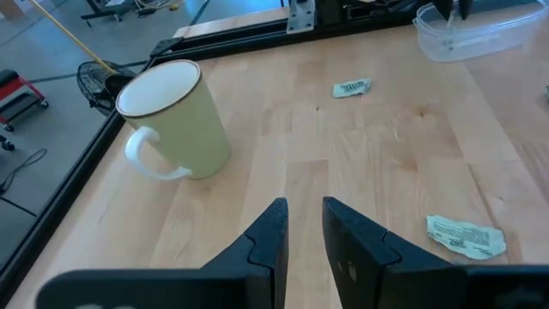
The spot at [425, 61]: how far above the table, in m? About 0.000 metres
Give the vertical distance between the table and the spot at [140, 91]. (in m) About 0.116 metres
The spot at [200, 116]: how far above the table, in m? About 0.083 metres
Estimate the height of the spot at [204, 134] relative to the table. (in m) About 0.062 metres
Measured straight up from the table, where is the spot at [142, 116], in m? About 0.115 metres
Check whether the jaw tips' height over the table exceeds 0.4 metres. No
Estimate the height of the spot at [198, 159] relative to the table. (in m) About 0.035 metres
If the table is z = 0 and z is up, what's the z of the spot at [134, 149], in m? About 0.099 metres
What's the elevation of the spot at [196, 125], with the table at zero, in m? About 0.078 metres
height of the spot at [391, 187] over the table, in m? About 0.000 metres
